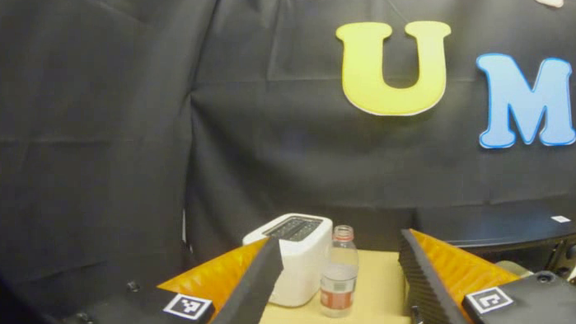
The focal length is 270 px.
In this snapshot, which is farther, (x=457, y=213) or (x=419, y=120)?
(x=419, y=120)

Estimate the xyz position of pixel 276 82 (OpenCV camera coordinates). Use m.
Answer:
(-0.041, -0.280, 0.786)

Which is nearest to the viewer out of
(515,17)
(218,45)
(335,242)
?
(335,242)

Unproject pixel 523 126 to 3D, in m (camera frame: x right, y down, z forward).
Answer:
(0.650, -0.081, 0.512)

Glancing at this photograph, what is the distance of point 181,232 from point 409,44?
0.98 metres

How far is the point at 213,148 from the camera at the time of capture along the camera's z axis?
2.857 ft

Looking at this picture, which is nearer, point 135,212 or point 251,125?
point 135,212

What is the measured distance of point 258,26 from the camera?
0.82 m

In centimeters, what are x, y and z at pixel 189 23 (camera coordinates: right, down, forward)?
(-37.7, -53.3, 77.6)

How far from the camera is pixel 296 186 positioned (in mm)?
778

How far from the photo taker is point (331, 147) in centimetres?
72.9

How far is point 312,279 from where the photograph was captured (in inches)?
18.80

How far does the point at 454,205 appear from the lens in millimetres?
611

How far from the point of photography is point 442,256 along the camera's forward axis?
0.11 meters

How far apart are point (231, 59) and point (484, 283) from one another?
3.071 feet

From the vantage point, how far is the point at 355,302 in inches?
18.77

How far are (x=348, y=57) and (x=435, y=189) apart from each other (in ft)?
1.64

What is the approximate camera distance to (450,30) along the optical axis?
1.914 feet

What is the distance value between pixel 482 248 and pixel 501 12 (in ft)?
2.67

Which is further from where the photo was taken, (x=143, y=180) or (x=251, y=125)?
(x=251, y=125)

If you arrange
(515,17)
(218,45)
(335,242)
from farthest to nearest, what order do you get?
(218,45), (515,17), (335,242)

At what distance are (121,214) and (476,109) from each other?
1.03 m

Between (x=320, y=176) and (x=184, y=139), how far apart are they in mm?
453
